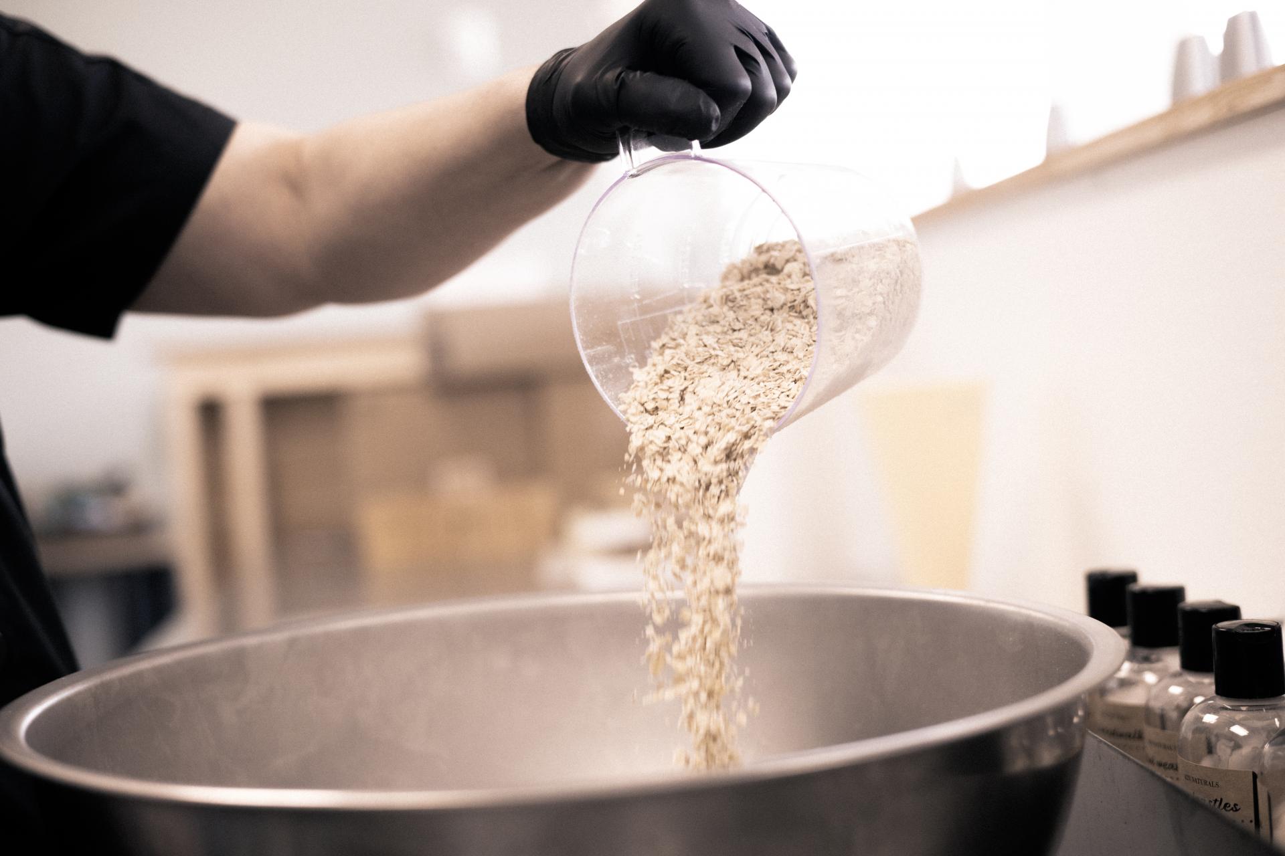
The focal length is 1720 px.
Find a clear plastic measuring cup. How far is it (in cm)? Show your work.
Location: (723, 229)
Opposite edges: (576, 257), (917, 267)
Apparent size = √((917 − 576)² + (267 − 257)²) = 341 px
True size ≈ 18.6 cm
Distance = focal length × true size ÷ apparent size = 1720 × 18.6 ÷ 341 = 93.8 cm
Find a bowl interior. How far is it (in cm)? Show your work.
Location: (535, 689)
Opposite edges: (26, 735), (1090, 651)
Apparent size = √((1090 − 26)² + (735 − 651)²) = 1067 px
True size ≈ 54.6 cm
Distance = focal length × true size ÷ apparent size = 1720 × 54.6 ÷ 1067 = 88.0 cm
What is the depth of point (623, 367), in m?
0.948
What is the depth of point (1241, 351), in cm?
89.8
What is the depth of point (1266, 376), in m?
0.880
